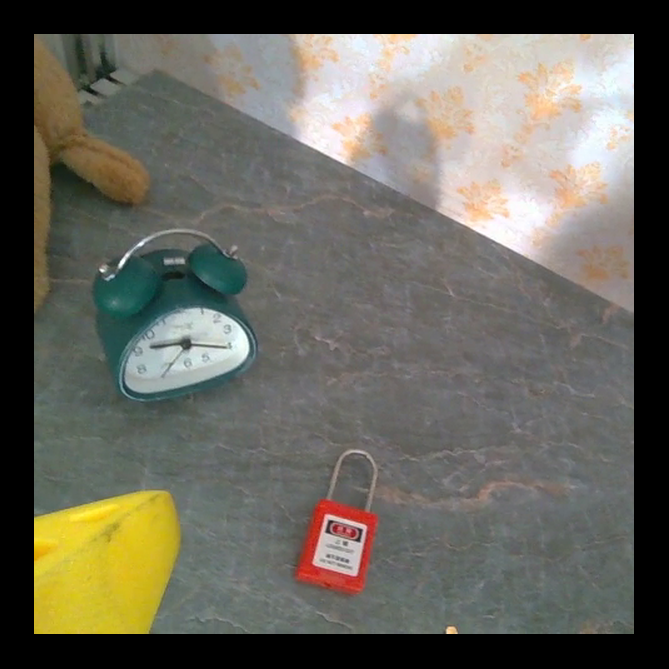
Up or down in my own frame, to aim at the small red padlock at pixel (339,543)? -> down
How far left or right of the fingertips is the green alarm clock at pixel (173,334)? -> 5.6 inches left
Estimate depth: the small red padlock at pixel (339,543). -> ~11.5 inches
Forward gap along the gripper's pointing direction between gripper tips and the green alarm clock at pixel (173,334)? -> ~7.6 inches
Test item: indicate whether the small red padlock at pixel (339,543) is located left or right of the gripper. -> left
